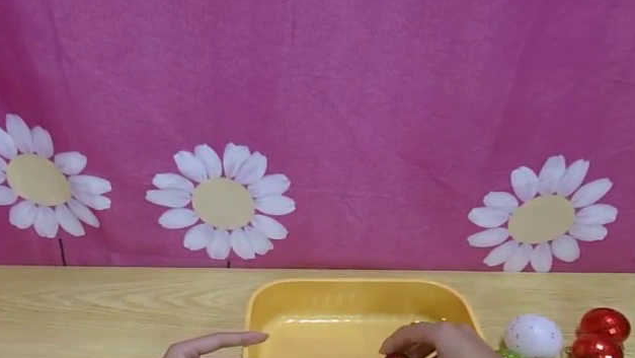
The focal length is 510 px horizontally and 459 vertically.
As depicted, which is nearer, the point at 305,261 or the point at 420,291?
the point at 420,291

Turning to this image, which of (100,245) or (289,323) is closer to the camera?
(289,323)

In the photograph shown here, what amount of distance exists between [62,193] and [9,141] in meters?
0.088

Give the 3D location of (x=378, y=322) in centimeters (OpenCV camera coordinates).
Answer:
(7.3, 19.1, 59.8)

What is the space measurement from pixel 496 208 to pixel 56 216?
0.555 metres

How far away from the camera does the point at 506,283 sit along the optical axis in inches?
26.76

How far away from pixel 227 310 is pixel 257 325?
0.062m

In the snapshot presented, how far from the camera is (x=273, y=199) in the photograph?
0.626 metres

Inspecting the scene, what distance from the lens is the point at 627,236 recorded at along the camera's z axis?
677 mm

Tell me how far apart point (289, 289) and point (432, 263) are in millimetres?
224

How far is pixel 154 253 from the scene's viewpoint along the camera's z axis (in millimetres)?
661

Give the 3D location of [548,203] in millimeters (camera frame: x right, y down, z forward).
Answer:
(278, 34, 640)

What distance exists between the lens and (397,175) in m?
0.619

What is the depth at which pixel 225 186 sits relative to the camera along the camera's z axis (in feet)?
2.039

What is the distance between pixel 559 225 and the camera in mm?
664

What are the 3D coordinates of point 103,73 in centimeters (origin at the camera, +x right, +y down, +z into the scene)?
(-21.9, -11.9, 51.8)

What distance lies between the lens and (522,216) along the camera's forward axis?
0.651 meters

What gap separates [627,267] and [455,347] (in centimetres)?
39.8

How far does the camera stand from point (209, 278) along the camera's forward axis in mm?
665

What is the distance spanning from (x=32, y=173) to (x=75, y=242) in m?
0.119

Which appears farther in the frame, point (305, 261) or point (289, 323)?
point (305, 261)
